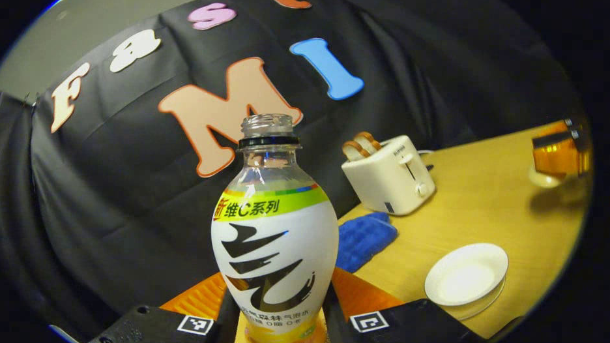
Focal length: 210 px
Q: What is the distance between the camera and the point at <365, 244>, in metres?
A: 0.372
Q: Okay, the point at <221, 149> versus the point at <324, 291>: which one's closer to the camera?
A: point at <324, 291>
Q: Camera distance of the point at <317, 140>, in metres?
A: 0.730
